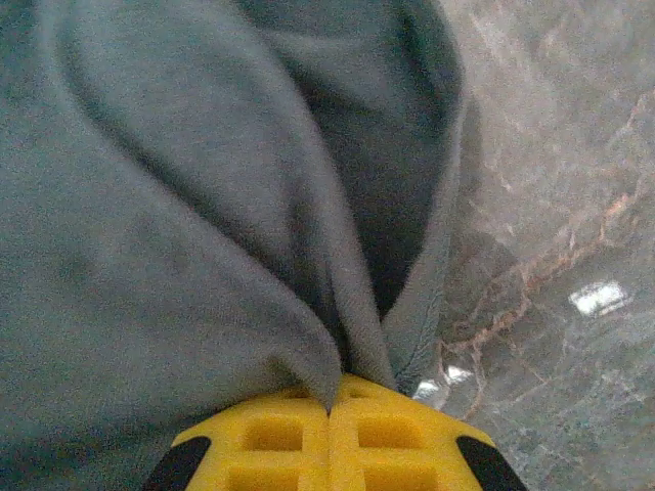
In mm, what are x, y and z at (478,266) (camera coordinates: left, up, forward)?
(-35, -6, 95)

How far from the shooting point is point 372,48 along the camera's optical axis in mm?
89

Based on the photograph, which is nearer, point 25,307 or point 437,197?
point 437,197

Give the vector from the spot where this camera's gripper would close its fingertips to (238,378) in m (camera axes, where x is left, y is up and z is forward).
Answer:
(0.020, 0.006, -0.008)

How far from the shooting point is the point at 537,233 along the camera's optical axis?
0.297ft

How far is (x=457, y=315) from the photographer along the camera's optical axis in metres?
0.098

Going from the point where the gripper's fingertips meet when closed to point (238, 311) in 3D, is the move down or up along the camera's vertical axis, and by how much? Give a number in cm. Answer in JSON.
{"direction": "up", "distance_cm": 1.9}

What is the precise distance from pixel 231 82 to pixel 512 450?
0.117 meters

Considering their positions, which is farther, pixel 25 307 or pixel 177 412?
pixel 25 307

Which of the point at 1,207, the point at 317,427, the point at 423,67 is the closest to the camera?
the point at 317,427

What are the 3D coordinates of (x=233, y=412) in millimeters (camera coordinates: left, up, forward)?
(18, -31, 72)

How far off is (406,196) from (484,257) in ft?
0.076

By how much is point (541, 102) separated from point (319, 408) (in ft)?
0.254

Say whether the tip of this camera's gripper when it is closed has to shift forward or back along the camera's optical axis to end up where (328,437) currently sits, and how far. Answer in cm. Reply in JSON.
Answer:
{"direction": "back", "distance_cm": 2.9}

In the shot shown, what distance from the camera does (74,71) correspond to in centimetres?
10.2

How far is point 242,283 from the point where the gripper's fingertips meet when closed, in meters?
0.033

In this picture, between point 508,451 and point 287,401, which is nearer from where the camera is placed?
point 287,401

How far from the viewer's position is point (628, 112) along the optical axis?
0.269 ft

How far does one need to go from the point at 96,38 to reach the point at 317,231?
0.245 ft

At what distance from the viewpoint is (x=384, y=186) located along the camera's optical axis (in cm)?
9.5

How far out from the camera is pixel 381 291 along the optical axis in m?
0.098

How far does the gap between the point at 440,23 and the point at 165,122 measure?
2.69 inches

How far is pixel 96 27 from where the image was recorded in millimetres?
99

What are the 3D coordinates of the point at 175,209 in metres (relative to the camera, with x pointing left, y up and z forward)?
(0.039, 0.008, 0.100)

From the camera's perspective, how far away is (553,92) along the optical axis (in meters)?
0.084

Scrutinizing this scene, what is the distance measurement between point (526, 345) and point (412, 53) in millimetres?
74

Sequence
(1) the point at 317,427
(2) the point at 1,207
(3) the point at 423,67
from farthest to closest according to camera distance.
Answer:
(2) the point at 1,207 → (3) the point at 423,67 → (1) the point at 317,427
